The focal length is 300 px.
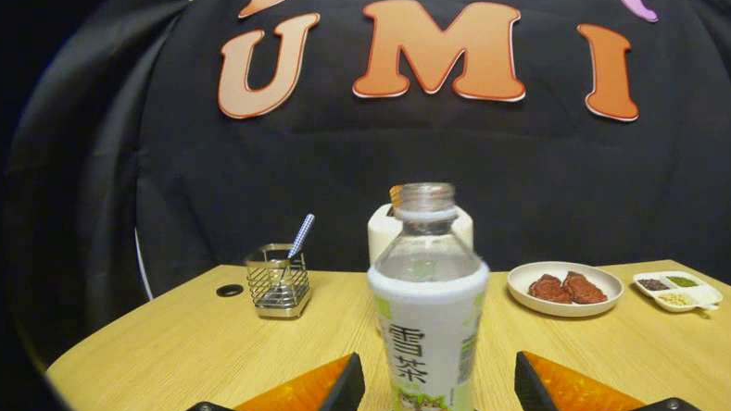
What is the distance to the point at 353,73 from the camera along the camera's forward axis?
23.02 inches

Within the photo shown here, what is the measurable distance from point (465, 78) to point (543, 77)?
0.557ft

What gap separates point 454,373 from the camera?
115 mm

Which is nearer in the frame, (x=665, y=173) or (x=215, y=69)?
(x=665, y=173)

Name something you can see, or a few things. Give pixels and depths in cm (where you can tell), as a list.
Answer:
- bottle (426, 324): 10.7 cm
- small dark ring (231, 292)
- wire basket (277, 280)
- striped straw-like stick (301, 233): 47.3 cm
- small divided dish (678, 292): 26.6 cm
- white container (382, 233): 30.9 cm

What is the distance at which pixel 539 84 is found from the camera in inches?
19.98

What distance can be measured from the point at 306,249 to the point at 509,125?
1.692ft

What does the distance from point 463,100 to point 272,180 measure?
0.442 meters

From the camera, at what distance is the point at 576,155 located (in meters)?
0.508

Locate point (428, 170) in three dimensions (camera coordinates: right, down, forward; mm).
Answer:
(118, -78, 572)

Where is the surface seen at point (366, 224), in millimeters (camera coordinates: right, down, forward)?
(1, 43, 615)

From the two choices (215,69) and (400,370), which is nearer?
(400,370)

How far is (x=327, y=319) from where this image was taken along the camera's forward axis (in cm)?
38.1

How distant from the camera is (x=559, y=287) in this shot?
38.7 centimetres

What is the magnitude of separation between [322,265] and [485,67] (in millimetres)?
587

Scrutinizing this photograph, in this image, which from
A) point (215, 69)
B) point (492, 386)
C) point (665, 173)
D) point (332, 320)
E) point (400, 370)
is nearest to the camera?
point (400, 370)

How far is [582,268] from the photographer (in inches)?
16.88

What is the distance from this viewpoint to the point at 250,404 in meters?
0.090
